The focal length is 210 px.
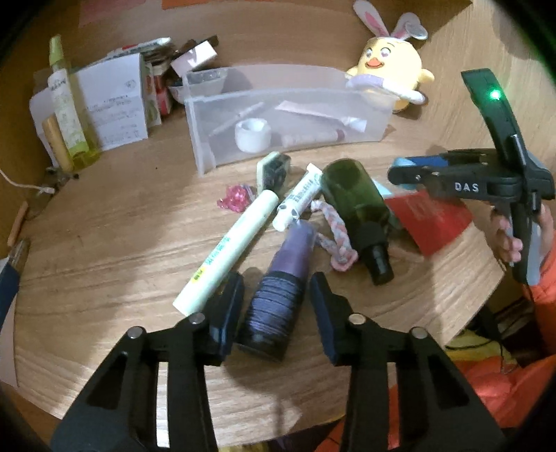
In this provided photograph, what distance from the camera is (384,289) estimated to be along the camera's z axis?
13.0cm

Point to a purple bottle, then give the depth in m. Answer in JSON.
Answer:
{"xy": [278, 278], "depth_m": 0.109}

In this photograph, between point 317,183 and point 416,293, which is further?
point 317,183

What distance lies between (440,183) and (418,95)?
303 mm

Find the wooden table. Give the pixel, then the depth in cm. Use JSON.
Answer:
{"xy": [121, 250], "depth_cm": 13.7}

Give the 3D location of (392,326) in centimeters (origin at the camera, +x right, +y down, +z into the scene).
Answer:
(7.4, 6.5, 11.3)

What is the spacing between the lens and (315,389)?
3.55 inches

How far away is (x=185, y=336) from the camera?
6.5cm

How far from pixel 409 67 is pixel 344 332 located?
17.95 inches

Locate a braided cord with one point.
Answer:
(333, 243)

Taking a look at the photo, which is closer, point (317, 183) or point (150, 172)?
point (317, 183)

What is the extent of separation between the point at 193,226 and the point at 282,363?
11.6 centimetres

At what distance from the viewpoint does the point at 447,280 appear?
0.436 ft

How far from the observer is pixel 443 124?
0.311 meters

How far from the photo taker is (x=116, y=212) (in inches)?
6.34

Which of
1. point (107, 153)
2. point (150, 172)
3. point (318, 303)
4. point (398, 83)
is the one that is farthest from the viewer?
point (398, 83)

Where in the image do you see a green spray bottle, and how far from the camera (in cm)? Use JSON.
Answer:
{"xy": [354, 198], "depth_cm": 13.0}

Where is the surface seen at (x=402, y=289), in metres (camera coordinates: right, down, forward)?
(0.089, 0.046, 0.130)

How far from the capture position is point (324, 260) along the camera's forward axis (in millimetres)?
144

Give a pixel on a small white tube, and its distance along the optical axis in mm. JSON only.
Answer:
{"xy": [299, 198], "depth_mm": 150}

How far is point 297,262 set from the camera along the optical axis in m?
0.117

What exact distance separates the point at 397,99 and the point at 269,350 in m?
0.302
